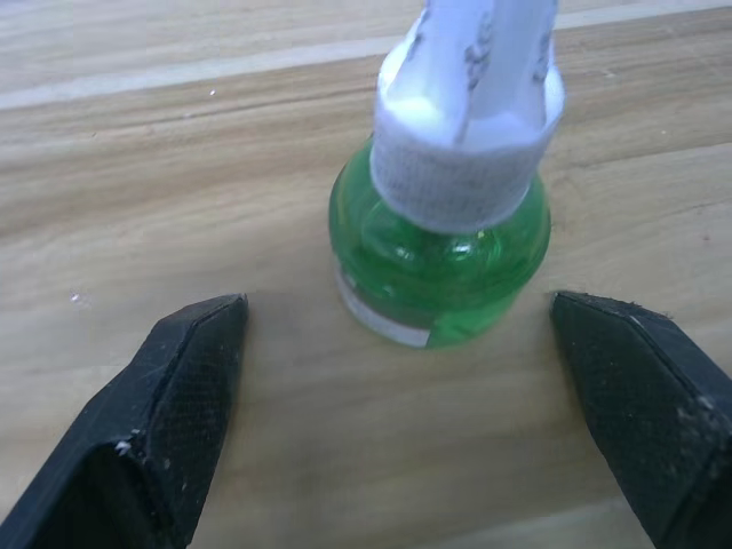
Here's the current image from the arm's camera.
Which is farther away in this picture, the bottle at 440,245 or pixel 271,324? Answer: Pixel 271,324
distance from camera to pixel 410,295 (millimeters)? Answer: 80 mm
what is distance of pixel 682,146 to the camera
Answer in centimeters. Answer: 12.2 cm
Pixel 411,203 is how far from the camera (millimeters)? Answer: 64 mm
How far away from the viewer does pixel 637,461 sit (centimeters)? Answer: 7.0 cm
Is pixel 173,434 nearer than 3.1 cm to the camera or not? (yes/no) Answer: No
